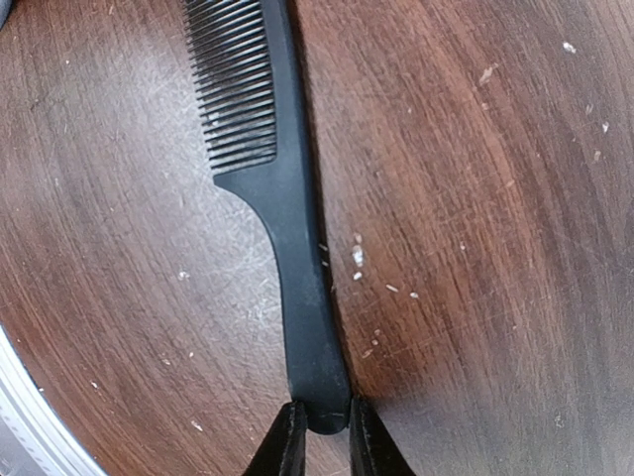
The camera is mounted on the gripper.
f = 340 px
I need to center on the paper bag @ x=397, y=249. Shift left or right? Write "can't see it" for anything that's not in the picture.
can't see it
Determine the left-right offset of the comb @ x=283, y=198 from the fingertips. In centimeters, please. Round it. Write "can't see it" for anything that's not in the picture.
The off-center distance of the comb @ x=283, y=198 from the gripper centerline is 1 cm to the left.
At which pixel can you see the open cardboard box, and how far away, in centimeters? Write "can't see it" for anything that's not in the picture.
can't see it
